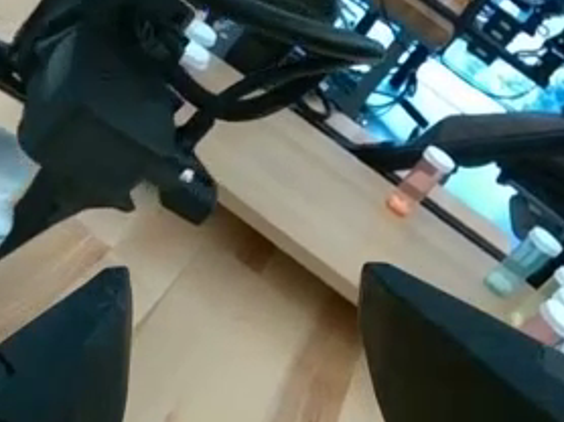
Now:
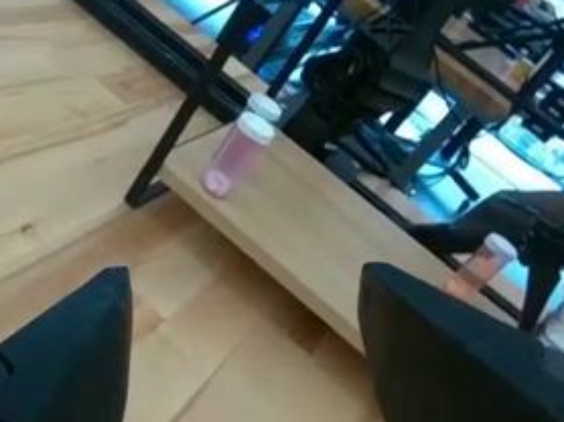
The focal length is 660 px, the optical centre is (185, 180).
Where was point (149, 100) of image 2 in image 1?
hidden
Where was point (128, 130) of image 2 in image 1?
hidden
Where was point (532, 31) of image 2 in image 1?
out of view
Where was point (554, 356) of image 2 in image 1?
on the gripper
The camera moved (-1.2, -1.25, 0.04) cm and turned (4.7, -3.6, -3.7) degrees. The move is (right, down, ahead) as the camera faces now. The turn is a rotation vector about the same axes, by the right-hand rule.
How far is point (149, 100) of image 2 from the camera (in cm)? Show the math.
In image 1: hidden, so can't triangulate
Depth ~ 64.2 cm
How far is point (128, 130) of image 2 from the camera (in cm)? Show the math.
In image 1: hidden, so can't triangulate
Depth ~ 58.0 cm
